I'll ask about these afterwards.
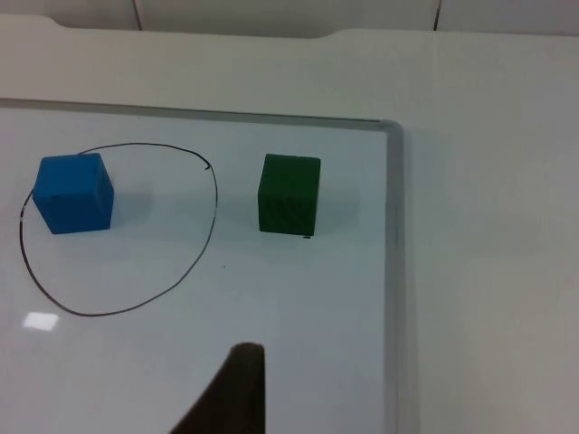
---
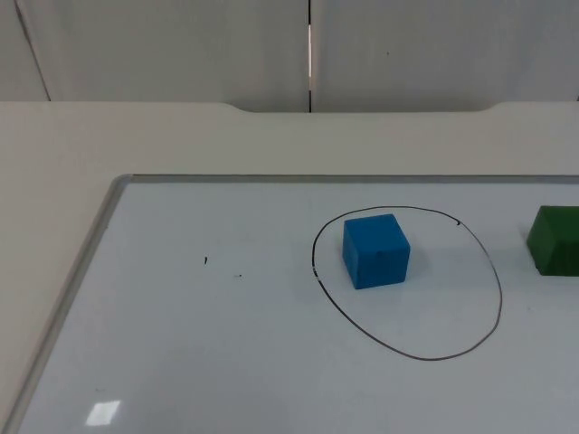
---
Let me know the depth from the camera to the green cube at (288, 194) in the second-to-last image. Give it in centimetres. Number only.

45.0

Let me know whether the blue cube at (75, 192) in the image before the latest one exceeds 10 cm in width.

Nope

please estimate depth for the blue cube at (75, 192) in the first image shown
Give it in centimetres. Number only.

45.5

